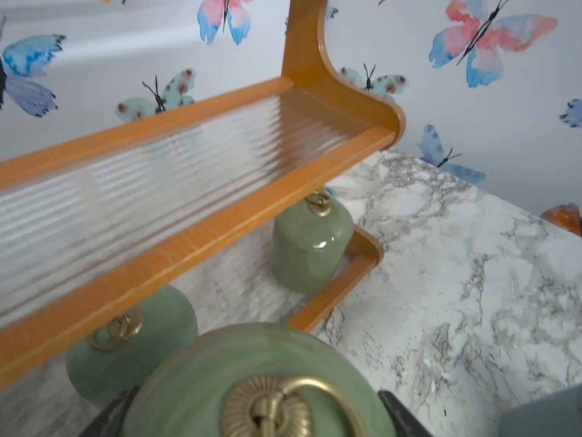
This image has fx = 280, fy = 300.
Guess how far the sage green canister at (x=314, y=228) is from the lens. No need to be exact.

26 centimeters.

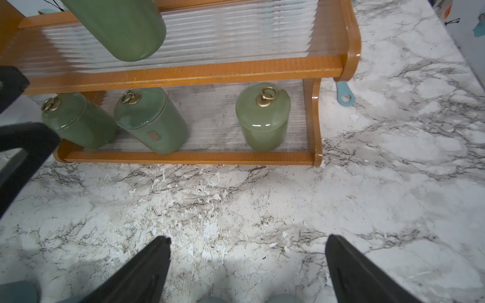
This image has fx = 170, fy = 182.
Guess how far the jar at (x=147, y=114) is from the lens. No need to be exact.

24 centimeters.

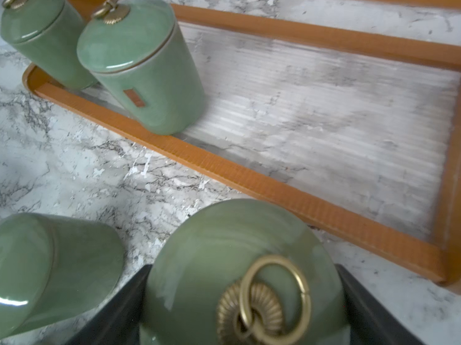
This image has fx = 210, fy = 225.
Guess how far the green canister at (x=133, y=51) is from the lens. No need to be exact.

14 centimeters.

